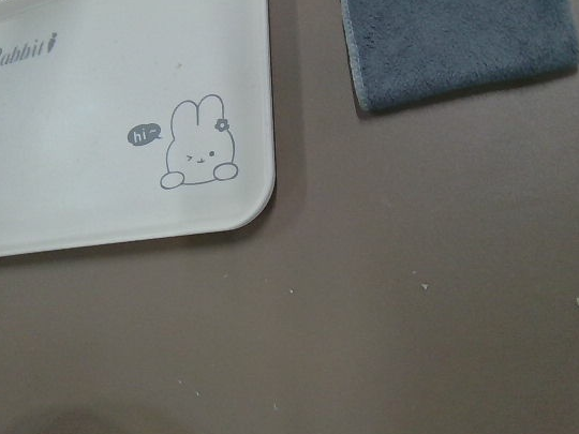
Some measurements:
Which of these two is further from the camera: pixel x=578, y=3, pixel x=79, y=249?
Pixel x=79, y=249 is the farther one.
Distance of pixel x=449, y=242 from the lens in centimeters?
Somewhere near 27 centimetres.
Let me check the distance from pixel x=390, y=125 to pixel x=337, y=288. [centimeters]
Close to 10 centimetres.
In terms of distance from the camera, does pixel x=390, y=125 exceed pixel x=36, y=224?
no
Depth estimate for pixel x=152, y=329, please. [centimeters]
The camera is 33 centimetres from pixel x=152, y=329.
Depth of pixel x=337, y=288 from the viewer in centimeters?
29 centimetres, roughly.
